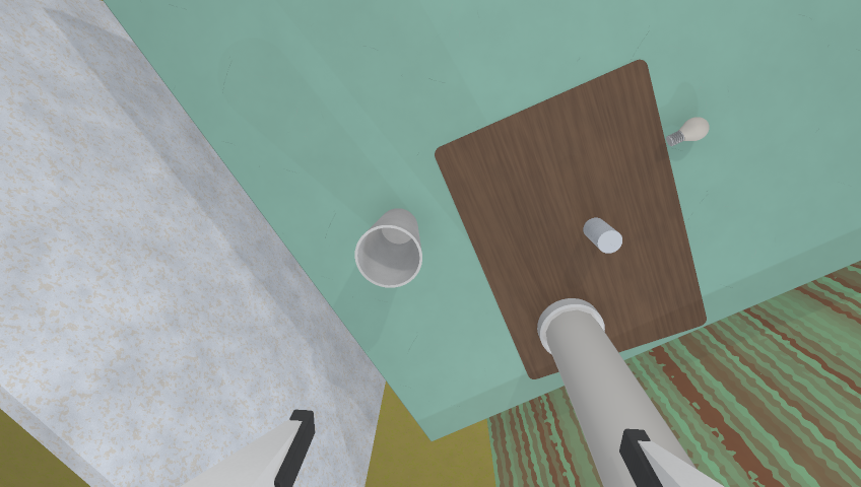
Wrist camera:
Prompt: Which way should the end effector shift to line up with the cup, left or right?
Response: left

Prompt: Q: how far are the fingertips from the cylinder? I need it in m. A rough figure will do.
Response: about 0.40 m

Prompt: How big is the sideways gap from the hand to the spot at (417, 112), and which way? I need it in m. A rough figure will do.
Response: 0.05 m left

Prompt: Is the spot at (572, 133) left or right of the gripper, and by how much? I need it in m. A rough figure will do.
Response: 0.14 m right

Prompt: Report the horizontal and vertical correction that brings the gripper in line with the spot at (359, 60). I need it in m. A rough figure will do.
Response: 0.11 m left and 0.16 m up

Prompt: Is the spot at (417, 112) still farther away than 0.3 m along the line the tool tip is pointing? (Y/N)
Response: Y

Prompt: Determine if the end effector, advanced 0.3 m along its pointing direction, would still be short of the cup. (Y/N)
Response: Y

